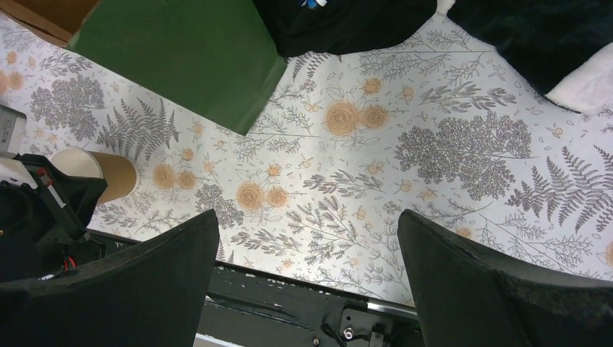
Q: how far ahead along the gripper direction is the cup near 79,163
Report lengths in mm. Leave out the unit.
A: 194
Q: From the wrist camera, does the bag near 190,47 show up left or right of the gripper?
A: left
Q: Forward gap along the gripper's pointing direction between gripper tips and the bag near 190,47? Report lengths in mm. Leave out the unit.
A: 145
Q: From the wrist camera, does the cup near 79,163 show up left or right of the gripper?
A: left
